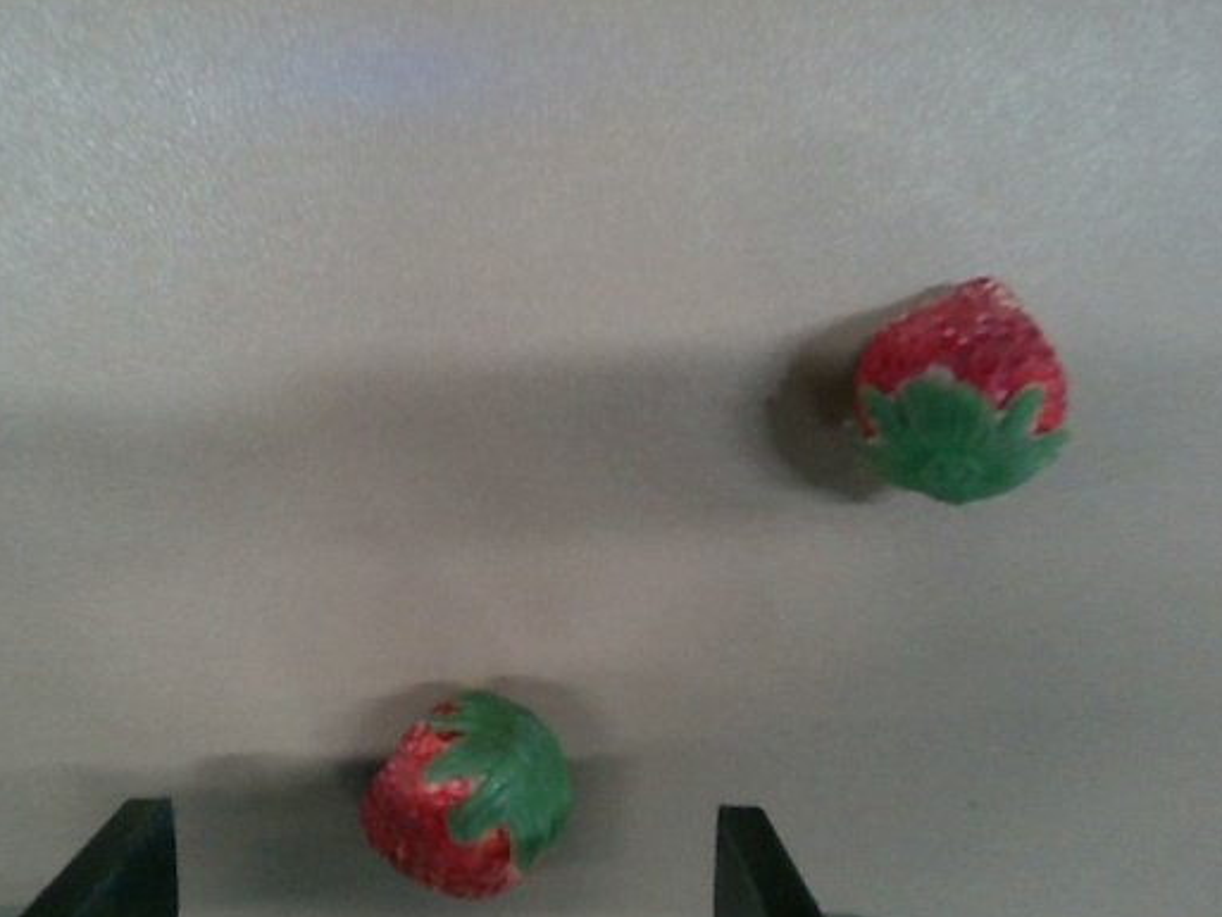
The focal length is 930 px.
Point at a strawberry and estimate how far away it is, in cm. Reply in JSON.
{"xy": [470, 796], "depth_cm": 14.3}
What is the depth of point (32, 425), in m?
0.146
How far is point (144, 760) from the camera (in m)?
0.161
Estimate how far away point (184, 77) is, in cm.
13.7
